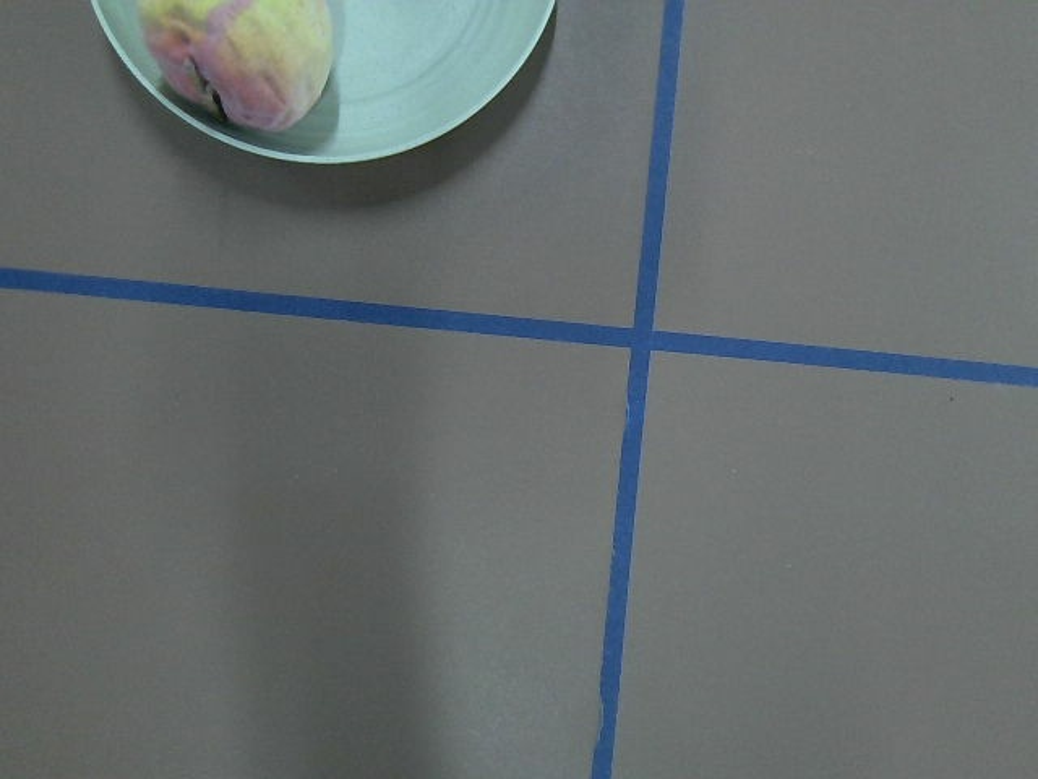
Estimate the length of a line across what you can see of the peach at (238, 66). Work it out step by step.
Actual span ≈ 7.2 cm
Opposite edges: (159, 66), (331, 66)
Span in pixels = 331 − 159 = 172 px
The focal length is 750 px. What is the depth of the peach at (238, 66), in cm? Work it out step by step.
Depth = focal length × actual span ÷ span in pixels = 750 × 7.2 ÷ 172 = 31.4 cm
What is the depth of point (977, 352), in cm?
39.5
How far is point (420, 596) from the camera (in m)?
0.38
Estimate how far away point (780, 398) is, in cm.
39.0
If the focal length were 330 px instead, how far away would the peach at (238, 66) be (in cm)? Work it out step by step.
Depth = focal length × actual span ÷ span in pixels = 330 × 7.2 ÷ 172 = 13.8 cm
